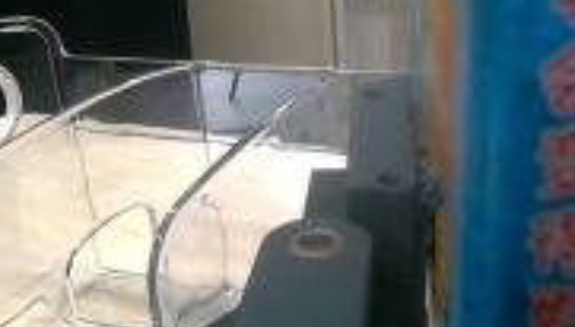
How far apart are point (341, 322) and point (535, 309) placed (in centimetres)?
1.7

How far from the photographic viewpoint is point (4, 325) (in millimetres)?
255

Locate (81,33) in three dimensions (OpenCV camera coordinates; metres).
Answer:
(-0.415, -0.269, 1.455)

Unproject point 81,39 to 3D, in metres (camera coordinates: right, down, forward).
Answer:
(-0.416, -0.257, 1.462)

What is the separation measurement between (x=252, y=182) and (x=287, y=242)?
143 mm

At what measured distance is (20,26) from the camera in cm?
31.9

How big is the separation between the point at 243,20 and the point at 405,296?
1.679 meters

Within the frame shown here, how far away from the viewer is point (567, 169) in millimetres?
45

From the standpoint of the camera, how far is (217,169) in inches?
8.02

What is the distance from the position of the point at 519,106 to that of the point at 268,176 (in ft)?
0.581

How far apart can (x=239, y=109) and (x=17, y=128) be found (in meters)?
0.099

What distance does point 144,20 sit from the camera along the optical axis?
5.005ft

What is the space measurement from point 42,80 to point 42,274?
9.7 centimetres

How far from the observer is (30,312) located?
0.880 feet

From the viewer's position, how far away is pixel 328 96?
0.243m

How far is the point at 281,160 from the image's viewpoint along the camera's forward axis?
0.224 meters

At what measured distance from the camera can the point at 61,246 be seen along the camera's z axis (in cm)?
28.3

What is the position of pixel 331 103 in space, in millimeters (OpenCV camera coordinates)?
(16, -21, 244)
